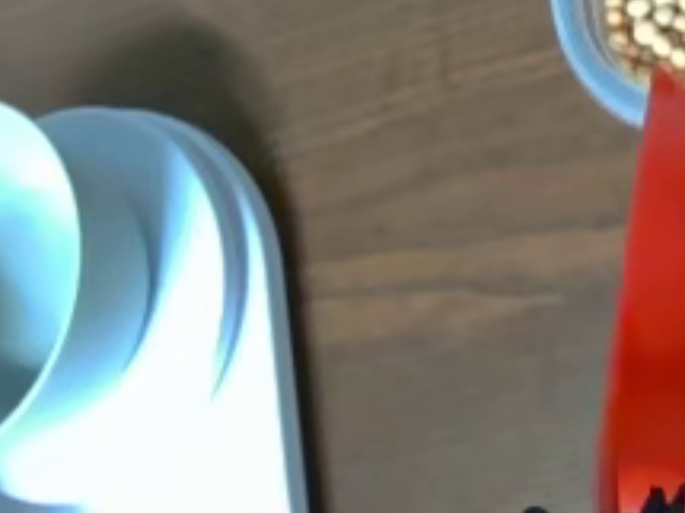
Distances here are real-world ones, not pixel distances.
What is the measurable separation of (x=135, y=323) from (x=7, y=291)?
66mm

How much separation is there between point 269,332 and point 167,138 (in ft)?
0.260

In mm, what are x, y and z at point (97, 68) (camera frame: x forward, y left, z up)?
(464, 99, 79)

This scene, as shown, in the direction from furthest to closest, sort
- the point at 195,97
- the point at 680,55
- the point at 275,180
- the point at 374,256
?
the point at 195,97 > the point at 275,180 > the point at 374,256 > the point at 680,55

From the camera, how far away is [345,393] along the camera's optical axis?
375mm

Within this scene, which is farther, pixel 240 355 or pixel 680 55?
pixel 240 355

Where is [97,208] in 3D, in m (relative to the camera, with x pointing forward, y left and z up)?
(0.354, 0.075, 0.015)

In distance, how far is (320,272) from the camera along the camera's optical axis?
1.276 ft

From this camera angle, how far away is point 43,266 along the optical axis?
40.0cm

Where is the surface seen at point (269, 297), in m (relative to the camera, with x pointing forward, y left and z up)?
(0.373, 0.023, -0.014)

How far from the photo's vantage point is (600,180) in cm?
33.7

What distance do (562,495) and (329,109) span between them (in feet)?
0.549

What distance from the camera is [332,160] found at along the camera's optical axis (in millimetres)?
394

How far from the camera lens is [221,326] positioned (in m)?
0.364

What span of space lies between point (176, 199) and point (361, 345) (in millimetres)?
81

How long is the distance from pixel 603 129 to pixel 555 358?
0.079 meters

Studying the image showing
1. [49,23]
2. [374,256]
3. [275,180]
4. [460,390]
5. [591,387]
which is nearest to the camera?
[591,387]

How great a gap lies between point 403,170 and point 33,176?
0.410ft

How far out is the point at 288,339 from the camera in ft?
1.239

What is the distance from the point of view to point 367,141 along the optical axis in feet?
1.271

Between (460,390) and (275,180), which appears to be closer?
(460,390)

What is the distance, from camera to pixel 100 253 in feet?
1.139

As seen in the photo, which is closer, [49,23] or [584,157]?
[584,157]
